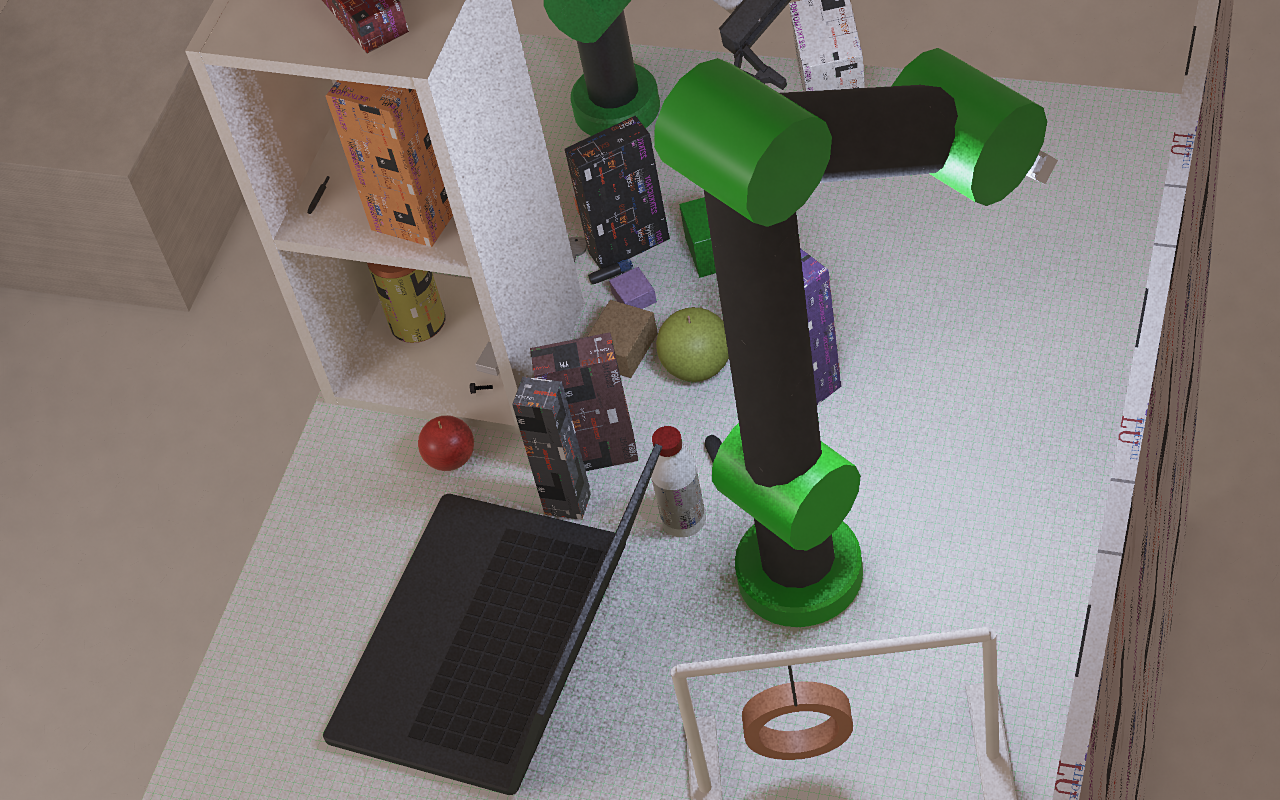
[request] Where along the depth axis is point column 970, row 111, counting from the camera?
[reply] 195 cm
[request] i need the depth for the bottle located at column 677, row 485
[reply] 236 cm
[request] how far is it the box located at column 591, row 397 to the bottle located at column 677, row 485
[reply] 14 cm
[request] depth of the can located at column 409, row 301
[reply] 257 cm
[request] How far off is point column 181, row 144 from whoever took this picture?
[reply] 386 cm
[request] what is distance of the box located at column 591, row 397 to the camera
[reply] 241 cm
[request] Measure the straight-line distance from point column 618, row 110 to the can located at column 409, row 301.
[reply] 40 cm
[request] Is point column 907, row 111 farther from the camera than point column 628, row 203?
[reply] No
